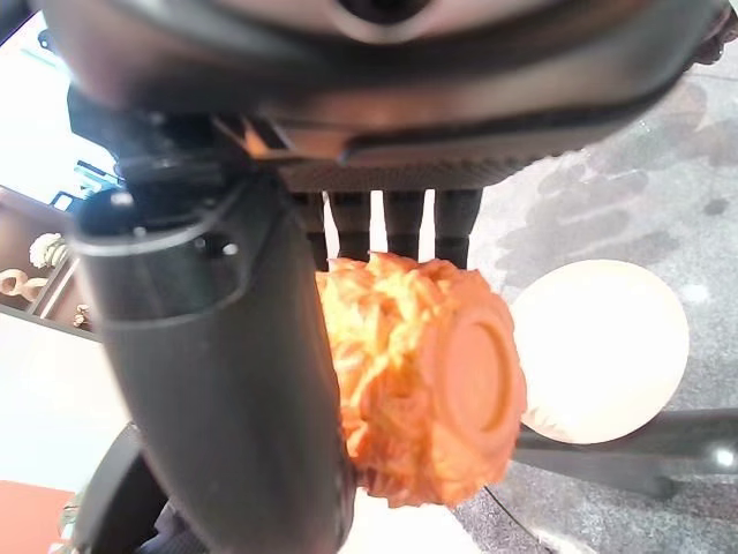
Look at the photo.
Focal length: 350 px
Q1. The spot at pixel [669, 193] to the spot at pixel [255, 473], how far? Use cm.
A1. 83.8 cm

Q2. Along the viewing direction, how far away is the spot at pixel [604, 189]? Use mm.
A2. 755 mm

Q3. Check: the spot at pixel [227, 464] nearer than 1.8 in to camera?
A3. No

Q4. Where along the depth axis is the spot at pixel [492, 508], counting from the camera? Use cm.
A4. 72.4 cm

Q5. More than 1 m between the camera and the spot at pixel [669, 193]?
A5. No

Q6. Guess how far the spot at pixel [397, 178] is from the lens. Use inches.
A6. 2.9 in

